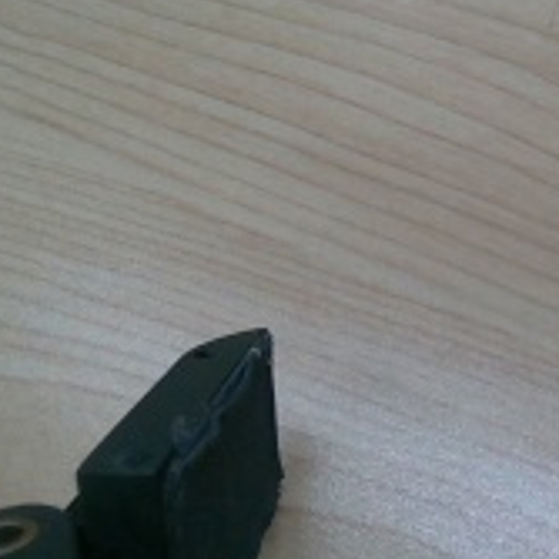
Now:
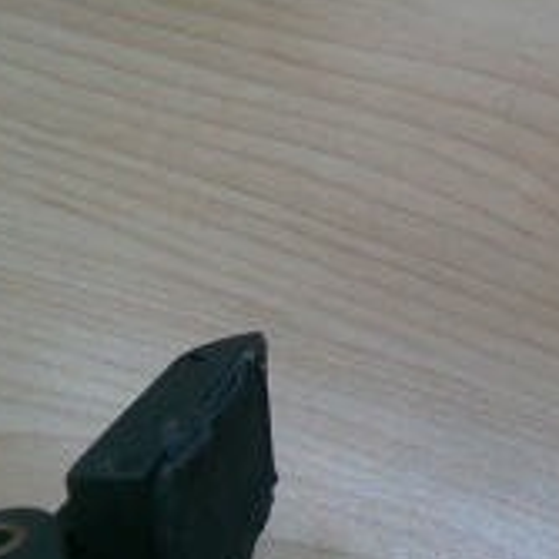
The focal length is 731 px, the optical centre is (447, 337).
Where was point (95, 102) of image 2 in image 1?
[80, 4]
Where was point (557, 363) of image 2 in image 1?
out of view
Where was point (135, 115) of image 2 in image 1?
[125, 20]
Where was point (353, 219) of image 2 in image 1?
[373, 143]
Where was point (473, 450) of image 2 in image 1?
[511, 408]
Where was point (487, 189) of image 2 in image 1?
[525, 113]
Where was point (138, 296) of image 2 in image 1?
[127, 223]
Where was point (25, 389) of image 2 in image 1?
out of view
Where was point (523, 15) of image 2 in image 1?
out of view
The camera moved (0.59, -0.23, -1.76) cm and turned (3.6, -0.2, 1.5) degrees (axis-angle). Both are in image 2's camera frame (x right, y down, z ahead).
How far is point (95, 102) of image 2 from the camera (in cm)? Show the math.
Same point in image 1: (80, 4)
Lens distortion: small
Corrected for the turn = (80, 4) rotated by (-3.6, 0.2, -1.5) degrees = (85, 68)
Shift in y = 68 − 102 = -34 px
Pixels from centre = 68 − 337 = -269 px
Depth = (focal length × move down − pixels from centre × move ahead) ÷ shift = (731 × (-0.23) − (-269) × (-1.76)) ÷ (-34) = (-168.13 − 473.44) ÷ (-34) = -641.57 ÷ (-34) = 18.9 cm
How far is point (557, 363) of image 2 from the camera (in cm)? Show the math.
Same point in image 1: out of view, so can't triangulate
Depth ≈ 13.8 cm
